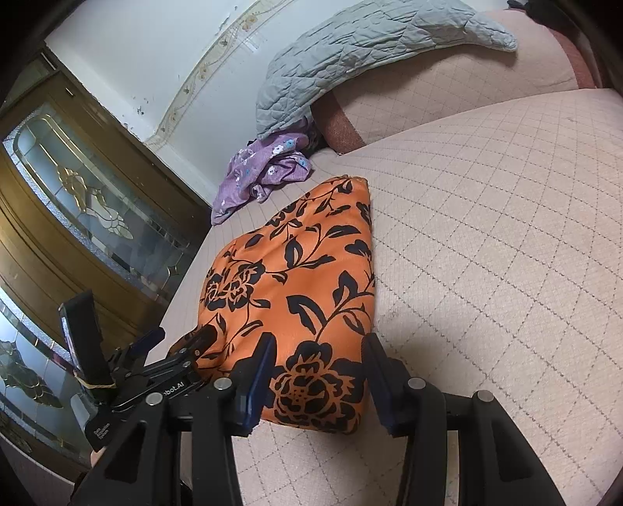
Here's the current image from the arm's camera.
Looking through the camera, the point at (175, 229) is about 41.1 inches away.
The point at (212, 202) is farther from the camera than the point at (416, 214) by 37.1 inches.
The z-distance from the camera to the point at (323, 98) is 18.2 inches.
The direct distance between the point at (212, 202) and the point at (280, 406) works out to 50.1 inches.
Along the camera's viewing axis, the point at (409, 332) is 7.0 inches out.
